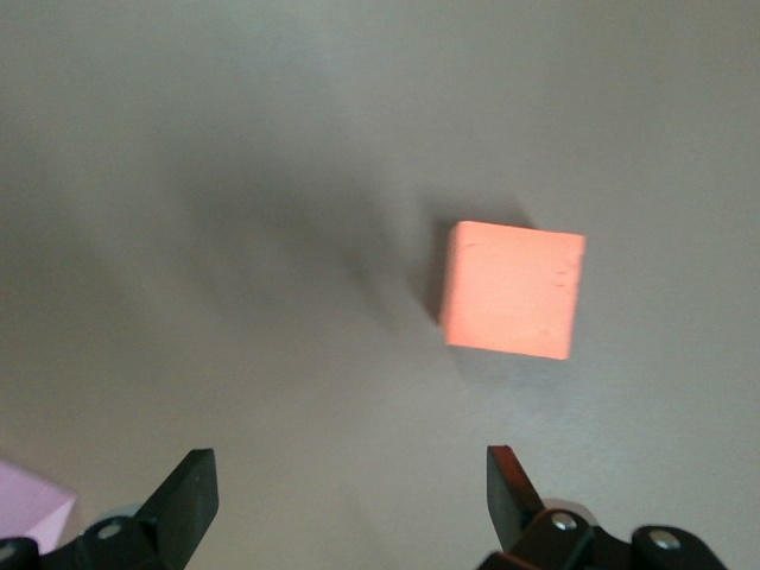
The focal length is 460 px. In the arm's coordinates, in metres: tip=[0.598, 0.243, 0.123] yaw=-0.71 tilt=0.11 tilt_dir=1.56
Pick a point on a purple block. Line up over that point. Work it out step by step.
Purple block: pixel (36, 507)
Going straight down, the gripper lands at: (377, 374)
Gap right in the image ~ -0.217 m
Gap up in the image ~ -0.081 m
Image right, in the arm's axes = (cos(yaw), sin(yaw)) = (cos(-0.71), sin(-0.71)) = (0.758, -0.652)
Image up, in the arm's axes = (-sin(yaw), cos(yaw)) = (0.652, 0.758)
Move = gap right * image right + gap up * image up = -0.217 * (0.758, -0.652) + (-0.081) * (0.652, 0.758) = (-0.217, 0.080) m
Goal = tip + move = (0.598, 0.243) + (-0.217, 0.080) = (0.381, 0.323) m
Length of the move = sqrt((-0.217)**2 + 0.080**2) = 0.231 m
Already lined up (within 0.02 m)? 0.231 >= 0.02, so no
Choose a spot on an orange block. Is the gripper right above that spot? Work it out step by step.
Orange block: pixel (511, 290)
Going straight down, the gripper lands at: (377, 374)
Gap right in the image ~ 0.070 m
Gap up in the image ~ 0.055 m
Image right, in the arm's axes = (cos(yaw), sin(yaw)) = (cos(-0.71), sin(-0.71)) = (0.758, -0.652)
Image up, in the arm's axes = (-sin(yaw), cos(yaw)) = (0.652, 0.758)
Move = gap right * image right + gap up * image up = 0.070 * (0.758, -0.652) + 0.055 * (0.652, 0.758) = (0.089, -0.004) m
Goal = tip + move = (0.598, 0.243) + (0.089, -0.004) = (0.687, 0.239) m
Length of the move = sqrt(0.089**2 + (-0.004)**2) = 0.089 m
Lined up (within 0.02 m)? 0.089 >= 0.02, so no
